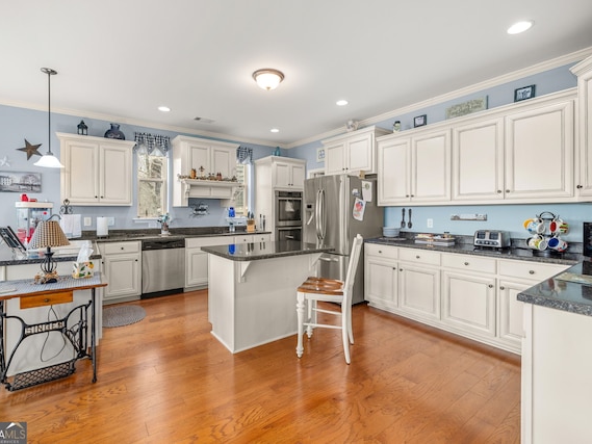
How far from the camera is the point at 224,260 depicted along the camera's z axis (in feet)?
9.28

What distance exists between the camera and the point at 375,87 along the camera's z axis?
355 cm

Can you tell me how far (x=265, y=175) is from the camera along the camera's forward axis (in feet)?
19.0

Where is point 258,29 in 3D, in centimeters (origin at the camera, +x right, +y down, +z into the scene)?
(-30, -153, 242)

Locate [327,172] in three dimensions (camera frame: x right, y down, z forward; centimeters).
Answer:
(50, -81, 494)

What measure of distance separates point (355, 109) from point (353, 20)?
6.62 ft

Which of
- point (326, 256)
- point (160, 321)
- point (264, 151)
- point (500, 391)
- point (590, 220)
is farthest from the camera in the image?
point (264, 151)

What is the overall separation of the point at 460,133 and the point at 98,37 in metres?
3.60

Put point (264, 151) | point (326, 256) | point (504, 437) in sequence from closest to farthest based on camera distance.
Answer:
point (504, 437), point (326, 256), point (264, 151)

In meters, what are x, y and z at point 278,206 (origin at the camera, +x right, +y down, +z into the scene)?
(-0.33, -0.29, 5.67)

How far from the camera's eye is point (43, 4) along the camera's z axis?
6.92ft

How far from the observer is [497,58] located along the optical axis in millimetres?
2869

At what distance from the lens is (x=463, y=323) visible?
3.07 m

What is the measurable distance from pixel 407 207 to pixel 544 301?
2953 millimetres

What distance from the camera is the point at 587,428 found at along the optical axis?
48.2 inches

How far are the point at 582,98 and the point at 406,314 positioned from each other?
256 centimetres

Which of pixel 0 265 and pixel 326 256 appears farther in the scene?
pixel 326 256

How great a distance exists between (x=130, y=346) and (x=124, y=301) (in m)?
1.65

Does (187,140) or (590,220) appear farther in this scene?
(187,140)

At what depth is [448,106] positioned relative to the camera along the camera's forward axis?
3744mm

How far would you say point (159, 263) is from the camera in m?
4.43

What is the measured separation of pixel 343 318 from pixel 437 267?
4.30ft
